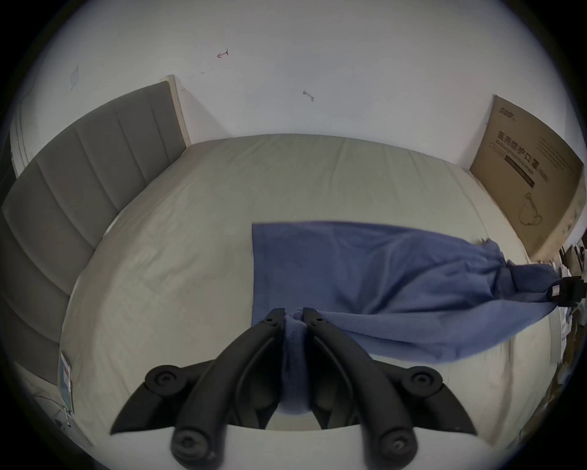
> What distance separates pixel [183, 228] from pixel [198, 105]? Answer in cm.
65.0
> Compute the norm of the vector from pixel [290, 266] to pixel [335, 140]. Answer in cm.
56.2
> Tell me how far it is between pixel [422, 356] and pixel [339, 249]. Answer in cm.
17.4
> the camera and pixel [339, 249] more than 30 cm apart? Answer yes or no.
no
> How far off is pixel [422, 356] from whoever took this picture? Answer in cm.
12.5
> Does pixel [290, 266] or pixel [256, 254] sit farther from the camera?
pixel [256, 254]
